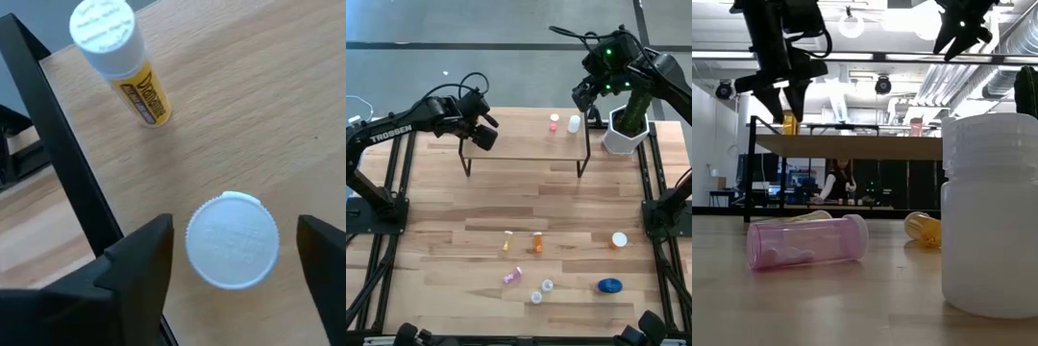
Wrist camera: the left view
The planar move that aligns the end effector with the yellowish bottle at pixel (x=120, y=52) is 3.6 centimeters left and 5.8 centimeters up.
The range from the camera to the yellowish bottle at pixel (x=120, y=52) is 8.7 centimeters.
